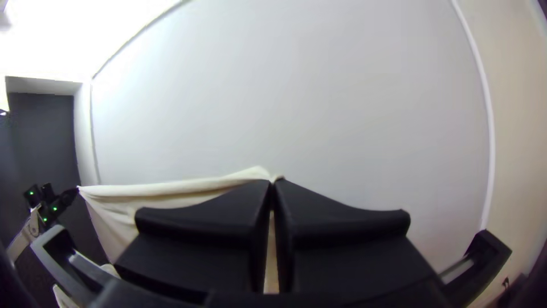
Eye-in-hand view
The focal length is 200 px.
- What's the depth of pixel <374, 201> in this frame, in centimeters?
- 44.4 cm.
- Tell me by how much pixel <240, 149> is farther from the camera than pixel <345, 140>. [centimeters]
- 8.2 cm.
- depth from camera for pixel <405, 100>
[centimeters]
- 41.1 cm.
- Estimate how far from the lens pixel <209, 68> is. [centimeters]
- 55.9 cm.
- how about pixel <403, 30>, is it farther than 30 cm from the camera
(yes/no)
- Yes.
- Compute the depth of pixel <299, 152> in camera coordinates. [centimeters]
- 50.0 cm.
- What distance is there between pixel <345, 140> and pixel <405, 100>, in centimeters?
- 19.3 cm.
